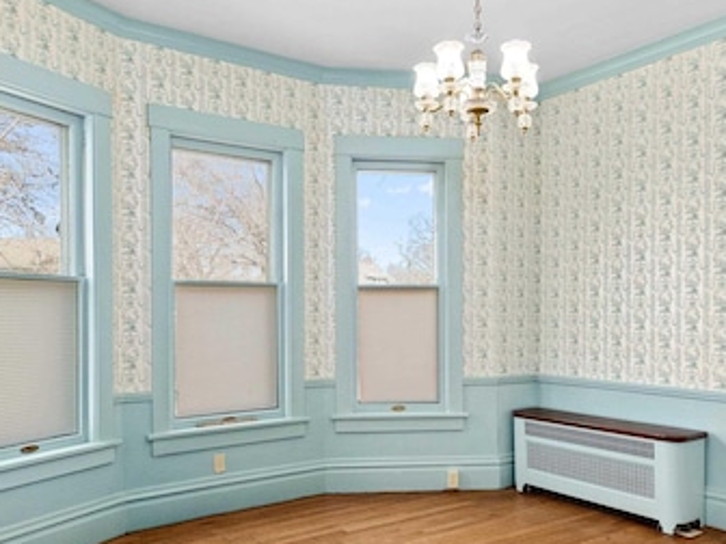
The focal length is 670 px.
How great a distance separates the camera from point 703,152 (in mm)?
4053

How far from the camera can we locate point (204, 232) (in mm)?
4434

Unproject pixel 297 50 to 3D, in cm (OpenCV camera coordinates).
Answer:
(-42, -142, 454)

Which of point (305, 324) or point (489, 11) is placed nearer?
point (489, 11)

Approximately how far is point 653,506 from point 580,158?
7.96 feet

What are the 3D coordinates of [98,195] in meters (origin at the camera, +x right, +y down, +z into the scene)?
(-1.46, -0.41, 3.89)

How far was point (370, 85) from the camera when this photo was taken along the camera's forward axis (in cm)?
486

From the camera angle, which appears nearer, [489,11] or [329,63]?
[489,11]

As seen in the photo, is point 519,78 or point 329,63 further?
point 329,63

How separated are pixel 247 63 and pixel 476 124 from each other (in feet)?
7.97

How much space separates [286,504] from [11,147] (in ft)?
8.77

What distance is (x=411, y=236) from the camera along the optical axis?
493 cm

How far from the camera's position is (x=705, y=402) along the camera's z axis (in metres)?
3.95

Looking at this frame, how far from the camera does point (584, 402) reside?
4697mm

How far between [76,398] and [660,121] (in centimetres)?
392

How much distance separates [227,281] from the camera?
4.45 m

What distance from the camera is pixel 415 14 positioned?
3.96 m

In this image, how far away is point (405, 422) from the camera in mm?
4751

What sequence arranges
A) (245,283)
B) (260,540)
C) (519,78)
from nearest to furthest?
(519,78) < (260,540) < (245,283)

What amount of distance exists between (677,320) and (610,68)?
178 cm

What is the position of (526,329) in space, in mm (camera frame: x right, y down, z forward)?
(1243, 440, 5021)

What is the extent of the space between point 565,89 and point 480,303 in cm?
167

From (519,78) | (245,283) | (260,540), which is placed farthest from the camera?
(245,283)
